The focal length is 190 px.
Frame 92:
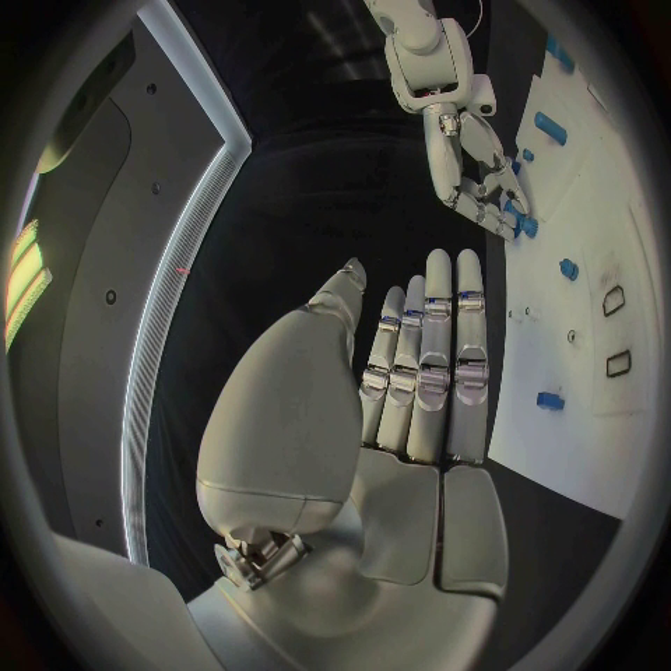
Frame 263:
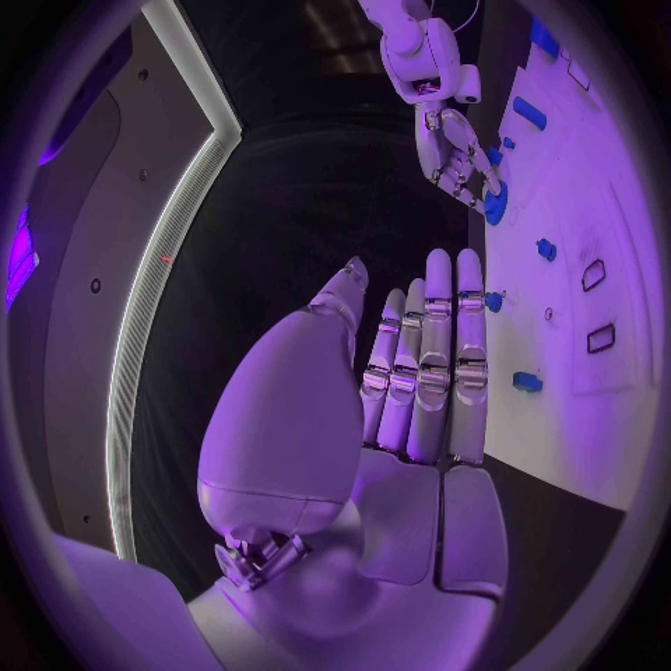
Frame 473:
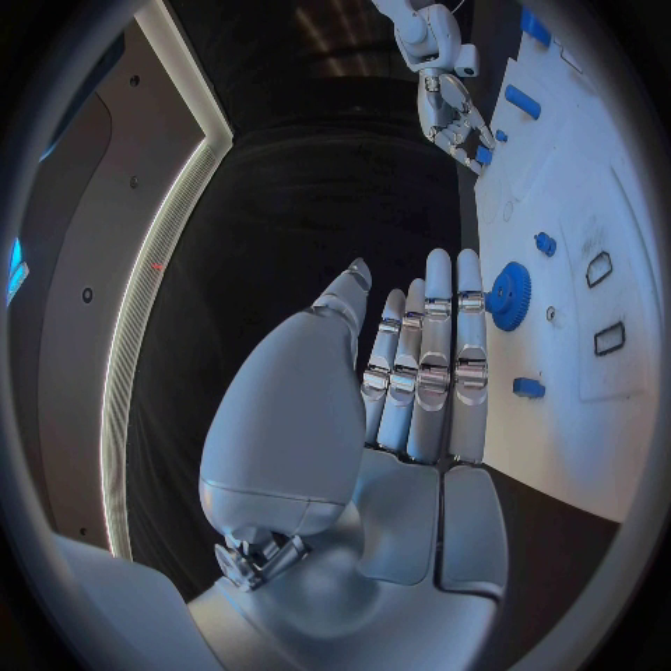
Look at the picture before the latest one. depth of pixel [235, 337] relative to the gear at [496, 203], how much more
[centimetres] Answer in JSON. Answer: {"value_cm": 42.8}
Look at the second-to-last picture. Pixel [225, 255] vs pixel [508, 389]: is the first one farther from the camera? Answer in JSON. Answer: {"value": true}
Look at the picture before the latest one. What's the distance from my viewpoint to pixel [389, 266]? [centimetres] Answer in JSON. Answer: {"value_cm": 58.2}
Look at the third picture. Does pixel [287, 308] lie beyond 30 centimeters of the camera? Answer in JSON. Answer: {"value": true}
